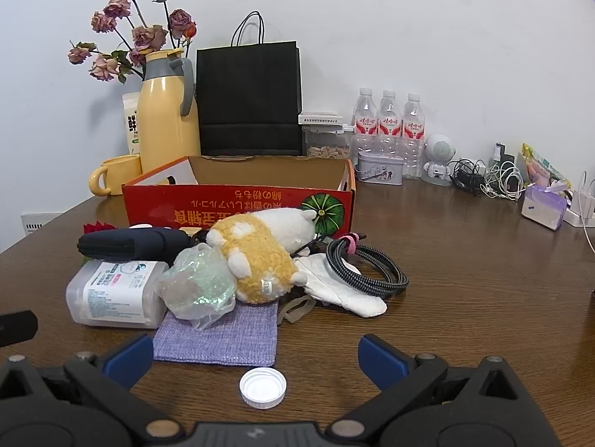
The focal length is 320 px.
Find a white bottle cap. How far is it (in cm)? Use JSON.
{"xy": [261, 385], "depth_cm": 19.4}
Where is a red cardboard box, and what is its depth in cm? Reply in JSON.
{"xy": [193, 191], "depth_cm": 40.2}
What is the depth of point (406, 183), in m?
0.684
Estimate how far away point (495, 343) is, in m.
0.213
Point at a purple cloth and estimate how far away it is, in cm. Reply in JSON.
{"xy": [243, 337], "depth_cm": 24.1}
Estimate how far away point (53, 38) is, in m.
0.744
